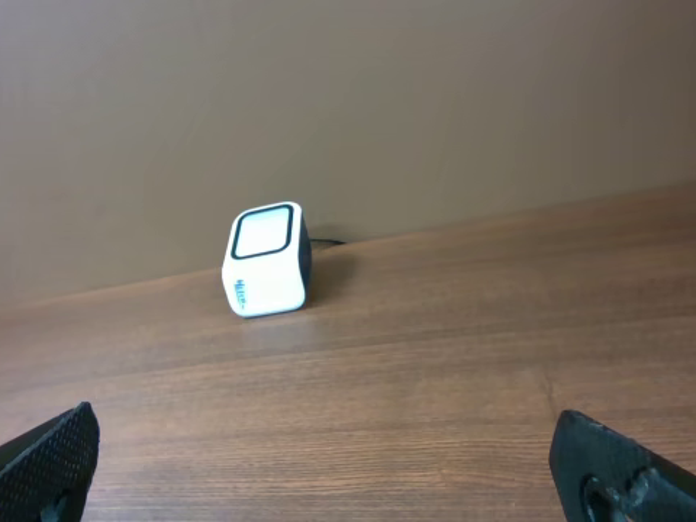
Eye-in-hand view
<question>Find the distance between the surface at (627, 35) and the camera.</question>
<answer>approximately 19.6 inches</answer>
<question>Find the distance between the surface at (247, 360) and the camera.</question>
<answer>approximately 17.8 inches</answer>
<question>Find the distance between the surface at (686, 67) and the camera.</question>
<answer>approximately 20.0 inches</answer>
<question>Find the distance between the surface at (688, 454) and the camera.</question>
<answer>approximately 10.6 inches</answer>
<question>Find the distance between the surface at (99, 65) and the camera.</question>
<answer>approximately 22.0 inches</answer>
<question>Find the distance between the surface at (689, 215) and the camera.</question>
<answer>approximately 19.6 inches</answer>
